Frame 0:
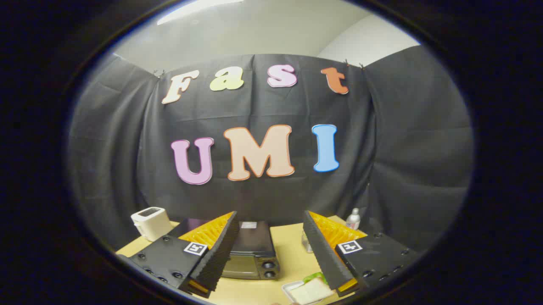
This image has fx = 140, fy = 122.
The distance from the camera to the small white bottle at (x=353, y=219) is 464 millimetres.
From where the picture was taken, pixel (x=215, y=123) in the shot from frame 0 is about 696 millimetres away.
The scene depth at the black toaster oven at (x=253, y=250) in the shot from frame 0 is 275 millimetres.
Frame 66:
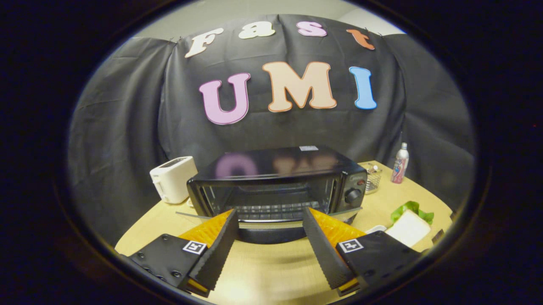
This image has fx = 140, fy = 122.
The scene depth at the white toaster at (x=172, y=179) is 377 millimetres.
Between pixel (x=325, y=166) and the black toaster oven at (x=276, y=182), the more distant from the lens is pixel (x=325, y=166).
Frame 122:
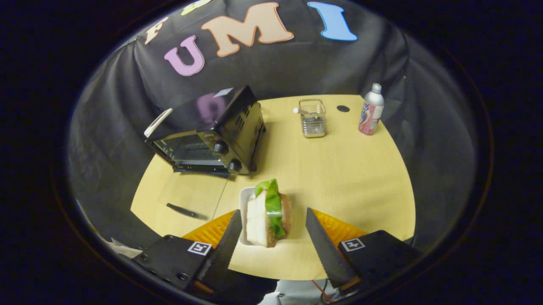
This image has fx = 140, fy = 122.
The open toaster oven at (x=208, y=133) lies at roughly 240 millimetres from the camera.
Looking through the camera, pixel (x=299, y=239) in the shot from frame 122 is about 252 millimetres away.
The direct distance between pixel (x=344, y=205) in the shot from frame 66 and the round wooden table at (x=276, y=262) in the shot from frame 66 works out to 191 millimetres.
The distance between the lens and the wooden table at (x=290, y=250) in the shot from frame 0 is 468 millimetres.
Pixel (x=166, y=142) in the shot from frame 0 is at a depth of 673 millimetres.
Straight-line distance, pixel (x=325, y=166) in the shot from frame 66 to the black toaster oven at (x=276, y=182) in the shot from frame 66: 99 millimetres.
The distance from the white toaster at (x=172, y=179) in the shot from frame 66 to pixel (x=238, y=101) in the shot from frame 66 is 510 millimetres.
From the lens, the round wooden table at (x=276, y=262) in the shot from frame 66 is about 202 millimetres away.
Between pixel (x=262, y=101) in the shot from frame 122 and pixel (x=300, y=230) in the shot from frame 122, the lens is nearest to pixel (x=300, y=230) in the shot from frame 122.
